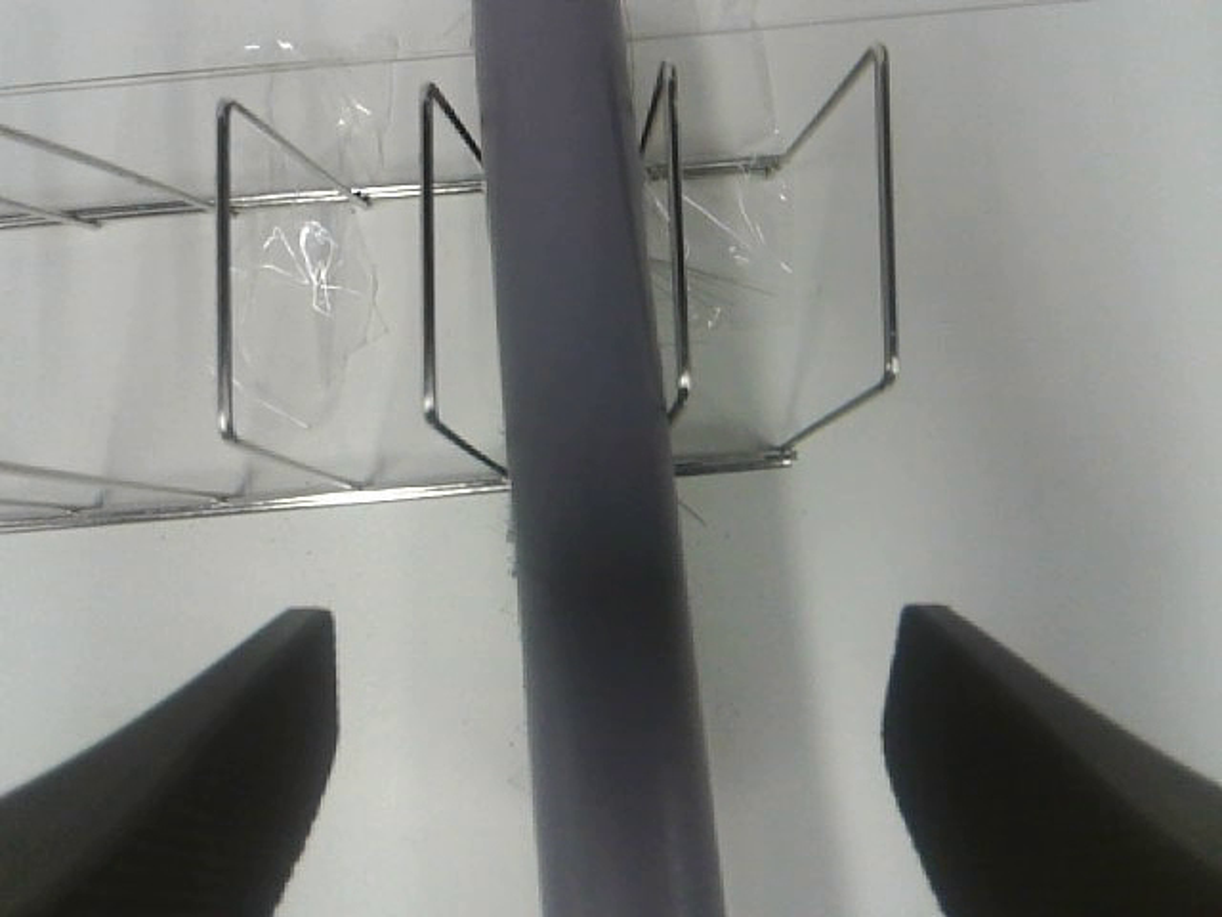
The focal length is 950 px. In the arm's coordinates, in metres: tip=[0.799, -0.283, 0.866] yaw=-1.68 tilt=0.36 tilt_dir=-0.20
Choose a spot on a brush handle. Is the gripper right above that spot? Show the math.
Brush handle: at (583, 478)
Spot straight below the gripper: (599, 616)
Gap right in the image ≈ -0.003 m
Gap up in the image ≈ 0.022 m
Image right, in the arm's axes = (cos(yaw), sin(yaw)) = (cos(-1.68), sin(-1.68)) = (-0.109, -0.994)
Image up, in the arm's axes = (-sin(yaw), cos(yaw)) = (0.994, -0.109)
Move = gap right · image right + gap up · image up = -0.003 · (-0.109, -0.994) + 0.022 · (0.994, -0.109) = (0.022, 0.001) m
Goal = tip + move = (0.799, -0.283) + (0.022, 0.001) = (0.821, -0.282) m
Length of the move = √(0.022² + 0.001²) = 0.022 m
Lined up (within 0.02 m)? 0.022 ≥ 0.02, so no
